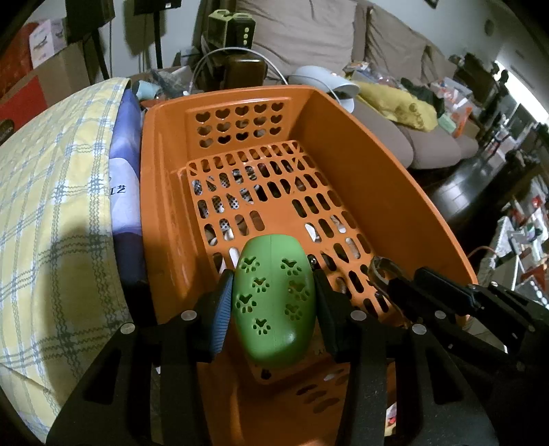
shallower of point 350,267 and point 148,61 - point 350,267
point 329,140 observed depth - 25.7 cm
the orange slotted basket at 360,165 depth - 22.4 cm
